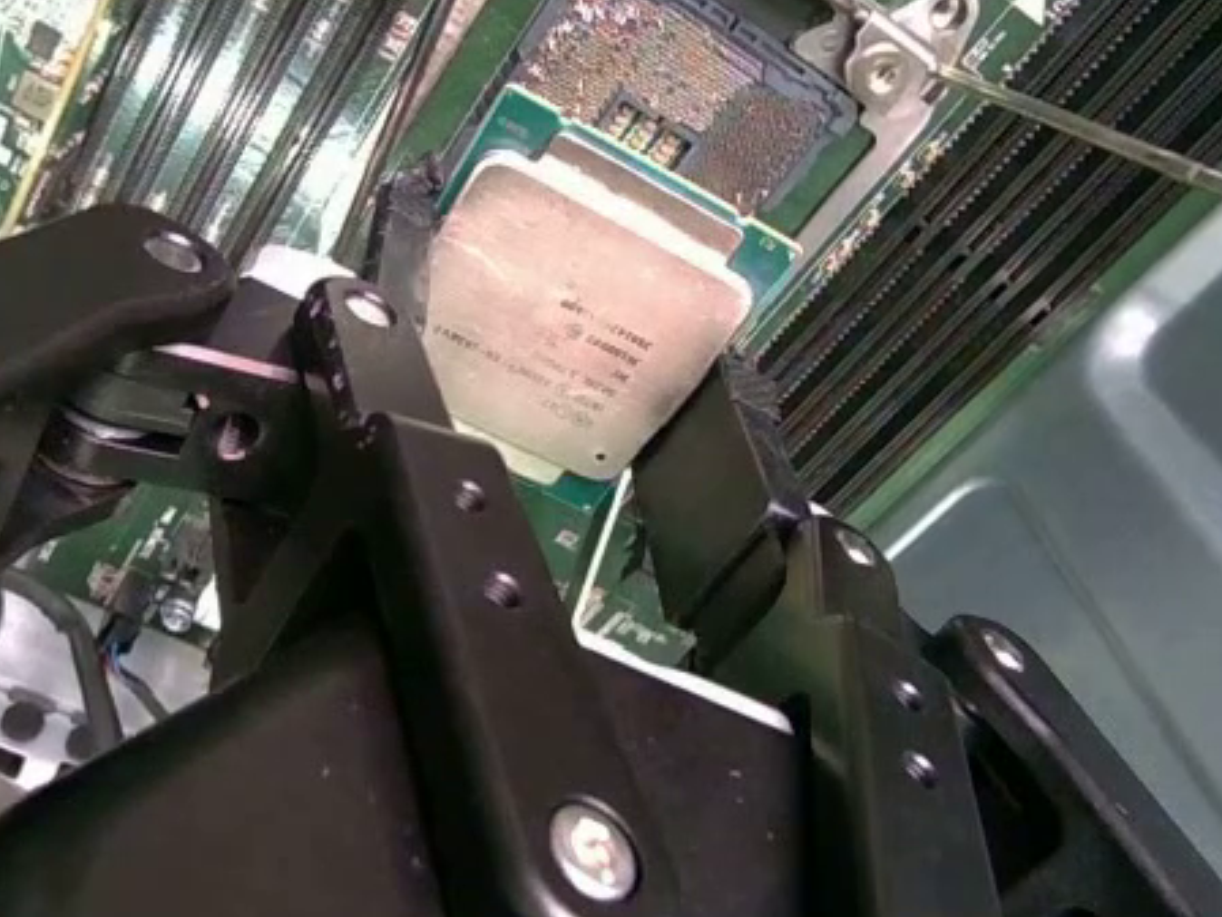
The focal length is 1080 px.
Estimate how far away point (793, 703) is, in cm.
10.0
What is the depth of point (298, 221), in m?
0.181
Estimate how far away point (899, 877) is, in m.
0.075
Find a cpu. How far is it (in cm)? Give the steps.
Location: (583, 322)
Edge pixels: (437, 232), (698, 380)
Size in the image = sqrt((698 - 437)^2 + (380 - 232)^2) = 300 px
Real size ≈ 4.2 cm
Distance = focal length * real size / size in the image = 1080 * 4.2 / 300 = 15.1 cm
